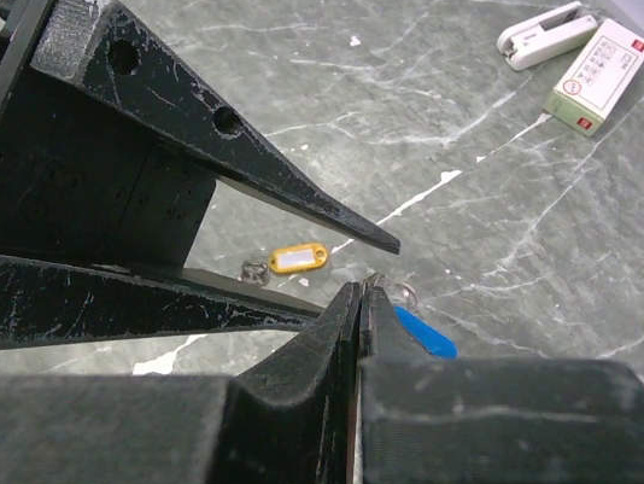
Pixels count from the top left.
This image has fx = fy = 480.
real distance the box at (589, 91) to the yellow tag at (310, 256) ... 30 cm
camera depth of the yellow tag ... 40 cm
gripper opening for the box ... 5 cm
